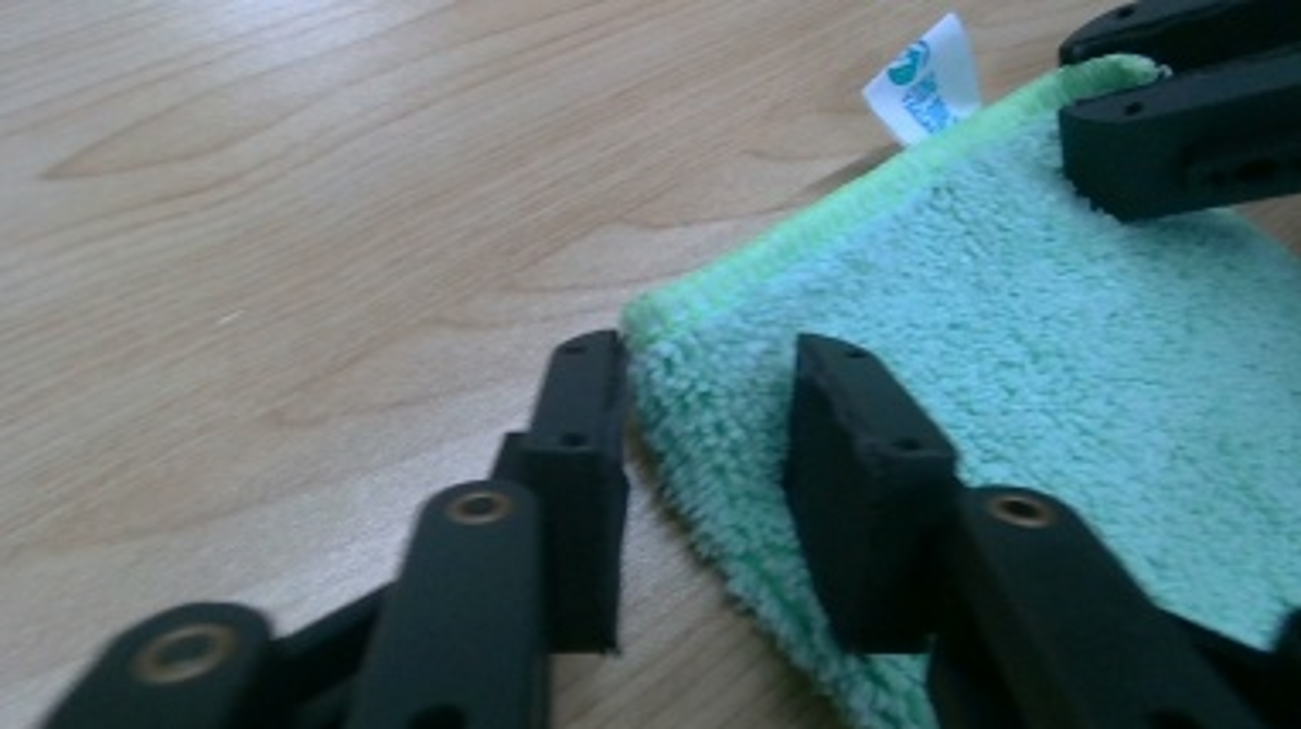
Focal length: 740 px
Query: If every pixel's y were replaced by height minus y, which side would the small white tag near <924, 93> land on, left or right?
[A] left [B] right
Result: B
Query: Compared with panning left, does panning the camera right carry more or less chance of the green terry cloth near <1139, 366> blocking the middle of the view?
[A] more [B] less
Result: A
